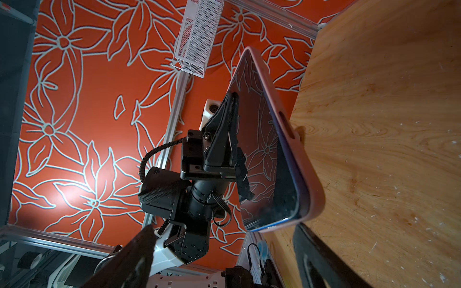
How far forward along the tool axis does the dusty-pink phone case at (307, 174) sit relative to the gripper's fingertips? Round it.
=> The fingertips would come level with the dusty-pink phone case at (307, 174) after a forward move of 1 cm.
